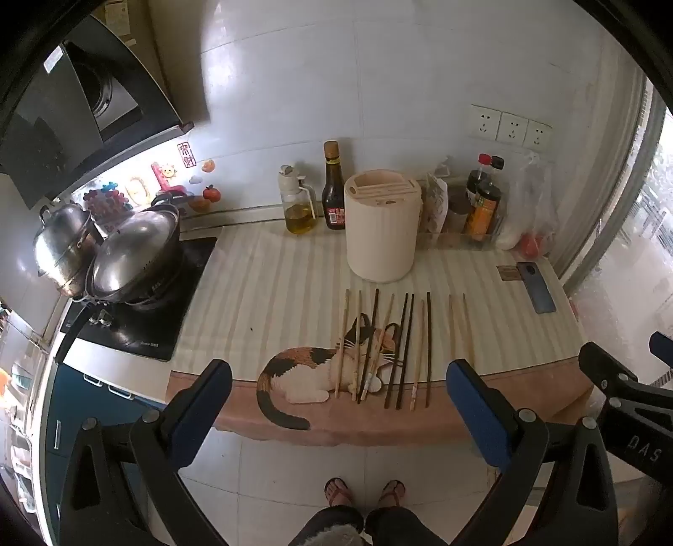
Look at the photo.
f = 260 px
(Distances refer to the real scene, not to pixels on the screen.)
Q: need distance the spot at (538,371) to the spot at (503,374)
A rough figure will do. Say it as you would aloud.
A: Nine centimetres.
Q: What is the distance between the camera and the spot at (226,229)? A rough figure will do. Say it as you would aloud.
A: Seventy-one centimetres.
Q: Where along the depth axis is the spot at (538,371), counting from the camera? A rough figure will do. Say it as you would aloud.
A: Thirty-seven centimetres.
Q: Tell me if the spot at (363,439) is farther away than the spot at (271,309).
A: Nope.
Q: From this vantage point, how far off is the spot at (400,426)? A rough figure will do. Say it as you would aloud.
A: Thirty-five centimetres.
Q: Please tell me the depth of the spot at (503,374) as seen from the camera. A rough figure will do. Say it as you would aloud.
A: Thirty-eight centimetres.
